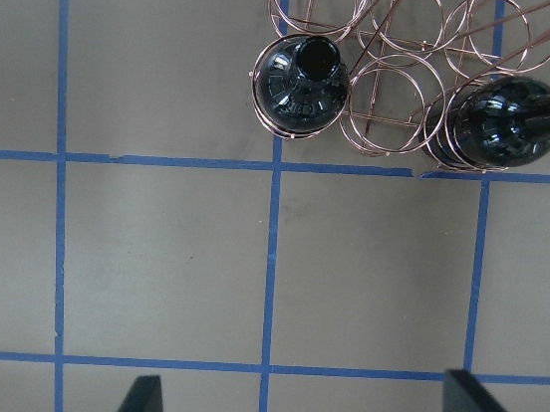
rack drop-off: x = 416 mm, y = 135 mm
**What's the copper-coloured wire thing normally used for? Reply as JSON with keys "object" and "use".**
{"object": "copper-coloured wire rack", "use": "holding bottles"}

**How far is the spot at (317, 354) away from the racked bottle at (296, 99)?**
32.7 centimeters

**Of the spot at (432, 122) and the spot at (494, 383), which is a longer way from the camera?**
The spot at (494, 383)

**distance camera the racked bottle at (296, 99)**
33.8 centimeters

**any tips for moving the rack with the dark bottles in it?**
Lift it slowly and keep it level so the bottles don't slip out or knock together.

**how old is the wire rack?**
I can't tell its age from the photo.

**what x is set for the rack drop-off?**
416 mm

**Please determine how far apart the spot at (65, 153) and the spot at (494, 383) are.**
56.6 centimeters

